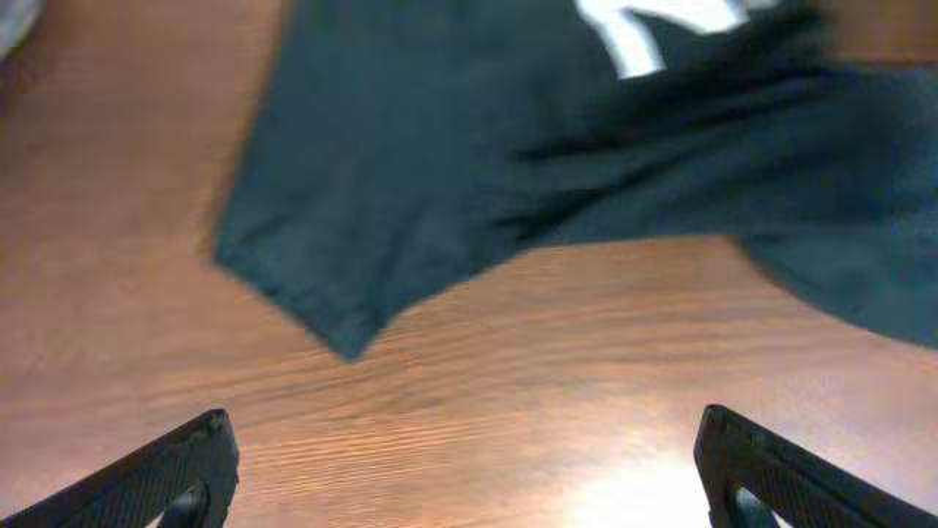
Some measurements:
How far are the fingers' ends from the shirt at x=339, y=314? Estimated at 6.2 inches.
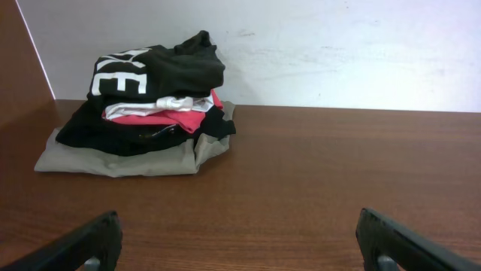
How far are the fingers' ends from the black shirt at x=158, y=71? Estimated at 14.2 inches.
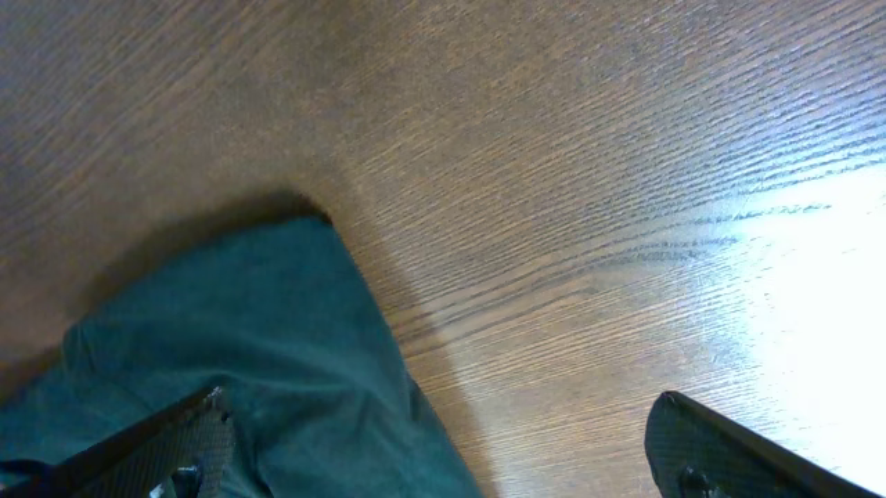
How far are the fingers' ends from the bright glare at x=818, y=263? Estimated at 7.4 inches.
